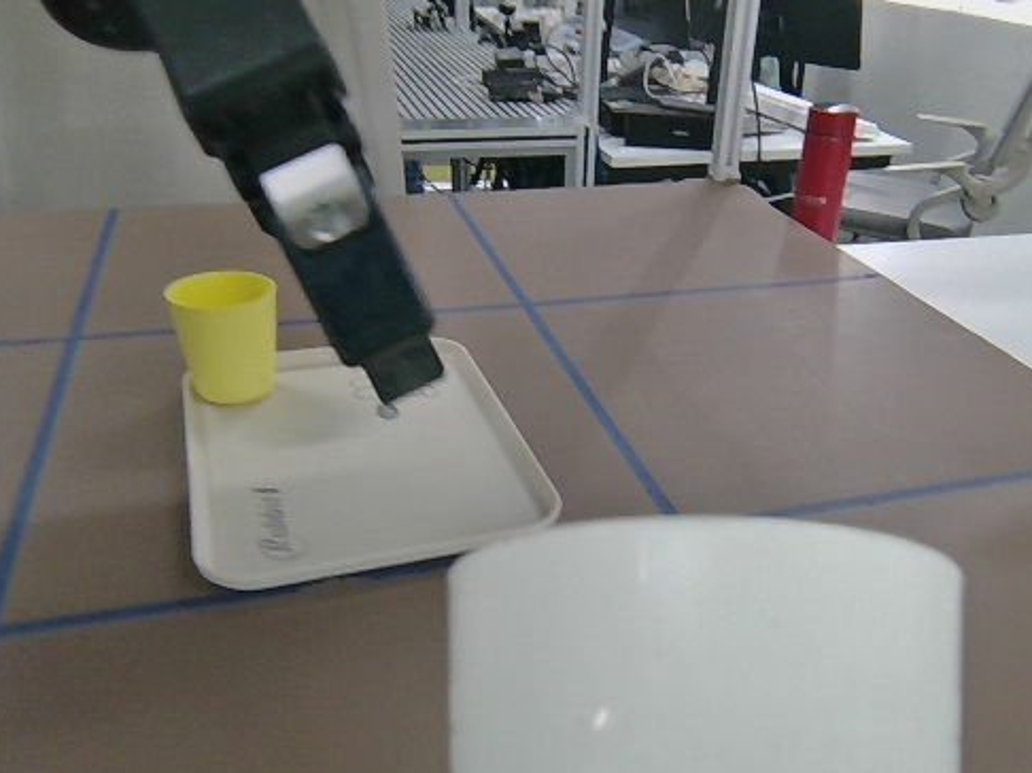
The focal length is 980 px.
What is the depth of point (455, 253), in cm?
106.8
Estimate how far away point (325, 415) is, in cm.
73.9
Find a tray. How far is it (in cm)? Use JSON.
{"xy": [311, 487], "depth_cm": 65.1}
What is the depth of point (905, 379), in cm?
84.5
